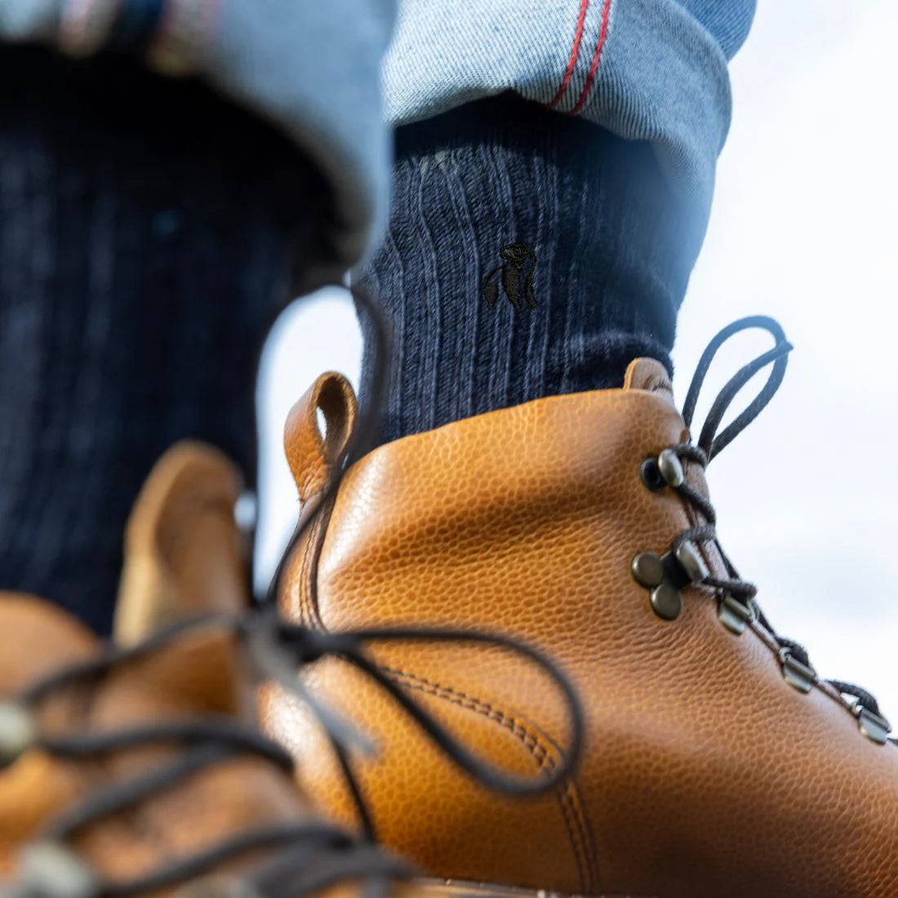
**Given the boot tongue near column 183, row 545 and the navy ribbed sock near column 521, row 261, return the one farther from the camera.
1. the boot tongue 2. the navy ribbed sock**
2

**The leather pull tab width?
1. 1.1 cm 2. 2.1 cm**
2

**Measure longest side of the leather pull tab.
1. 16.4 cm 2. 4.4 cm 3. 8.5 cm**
2

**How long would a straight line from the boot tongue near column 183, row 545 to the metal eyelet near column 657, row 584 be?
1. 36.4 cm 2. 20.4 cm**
2

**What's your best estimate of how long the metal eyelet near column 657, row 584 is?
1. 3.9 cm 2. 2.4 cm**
2

